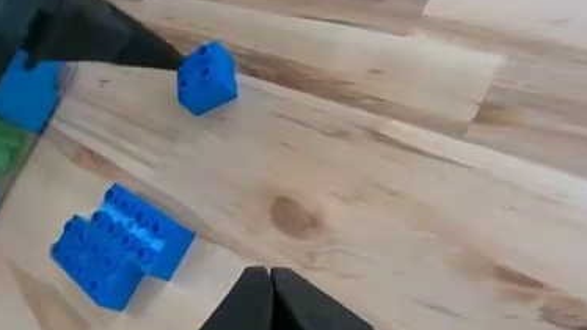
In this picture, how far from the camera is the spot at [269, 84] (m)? 0.312 metres
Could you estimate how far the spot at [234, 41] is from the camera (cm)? 34.1 centimetres
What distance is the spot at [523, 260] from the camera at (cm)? 21.5 centimetres
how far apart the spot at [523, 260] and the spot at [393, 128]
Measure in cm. 8.6 centimetres
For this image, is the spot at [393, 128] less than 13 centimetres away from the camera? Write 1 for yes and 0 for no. 0
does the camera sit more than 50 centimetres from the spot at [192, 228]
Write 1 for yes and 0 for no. 0
